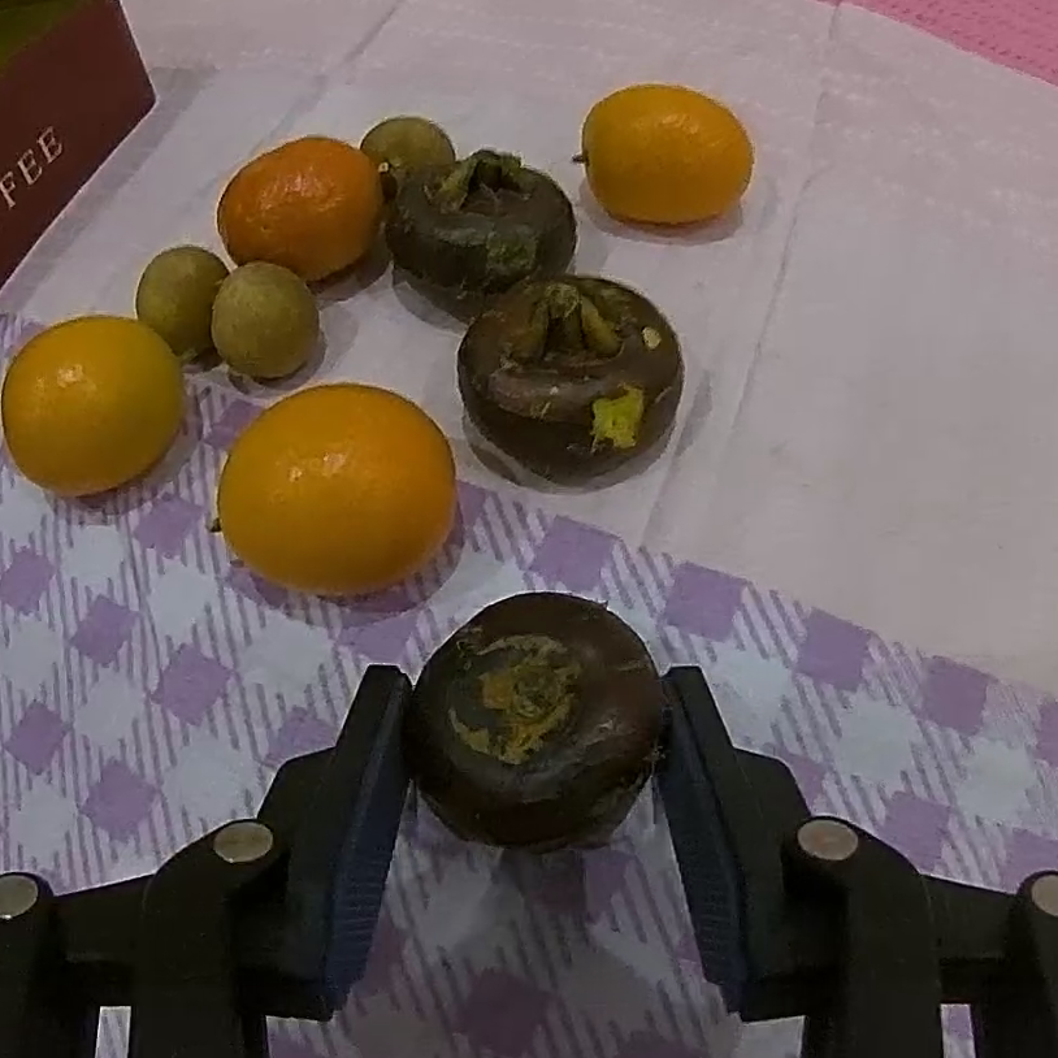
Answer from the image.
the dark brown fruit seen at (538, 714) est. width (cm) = 3.5
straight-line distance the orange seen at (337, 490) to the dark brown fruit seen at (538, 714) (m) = 0.046
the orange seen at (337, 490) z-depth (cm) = 12.1
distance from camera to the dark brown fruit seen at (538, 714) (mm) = 105
